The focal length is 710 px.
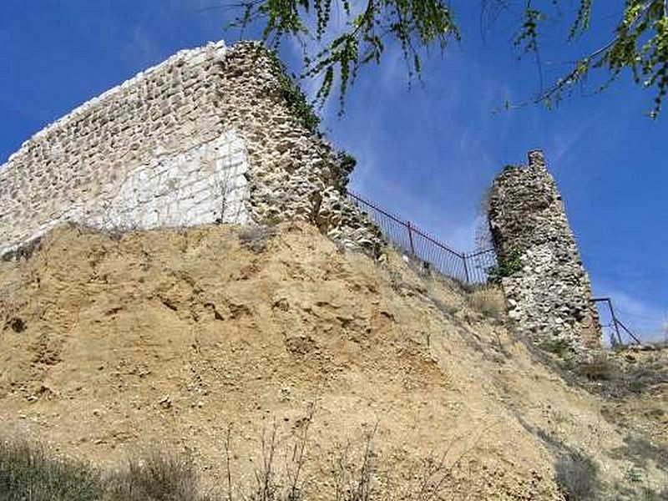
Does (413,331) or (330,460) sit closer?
(330,460)

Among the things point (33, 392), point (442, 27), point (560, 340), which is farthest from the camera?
point (560, 340)

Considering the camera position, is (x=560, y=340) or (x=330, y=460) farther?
(x=560, y=340)

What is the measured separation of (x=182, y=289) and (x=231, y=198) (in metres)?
1.79

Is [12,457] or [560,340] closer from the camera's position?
[12,457]

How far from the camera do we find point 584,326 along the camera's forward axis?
17156 millimetres

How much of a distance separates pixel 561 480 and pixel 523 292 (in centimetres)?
1130

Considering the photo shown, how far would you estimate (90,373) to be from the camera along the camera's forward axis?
7.26 m

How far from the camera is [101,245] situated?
8.53 meters

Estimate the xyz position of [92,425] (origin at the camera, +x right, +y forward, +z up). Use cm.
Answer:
(-229, 673, -165)

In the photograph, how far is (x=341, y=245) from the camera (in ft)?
28.8

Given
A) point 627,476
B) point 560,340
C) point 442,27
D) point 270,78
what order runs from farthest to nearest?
point 560,340 → point 270,78 → point 627,476 → point 442,27

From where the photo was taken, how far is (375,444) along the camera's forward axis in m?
6.40

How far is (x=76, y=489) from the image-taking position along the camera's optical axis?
5266 mm

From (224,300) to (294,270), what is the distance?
0.84 meters

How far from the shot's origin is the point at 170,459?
5918mm

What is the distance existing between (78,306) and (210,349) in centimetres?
177

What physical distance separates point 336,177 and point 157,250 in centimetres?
299

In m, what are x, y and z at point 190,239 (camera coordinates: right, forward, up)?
(-1.72, 8.55, 0.14)

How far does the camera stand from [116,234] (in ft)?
28.8

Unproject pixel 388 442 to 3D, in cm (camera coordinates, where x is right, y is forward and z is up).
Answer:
(50, 647, -175)

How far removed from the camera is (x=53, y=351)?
24.6 feet

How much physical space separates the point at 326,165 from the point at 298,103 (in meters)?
1.35
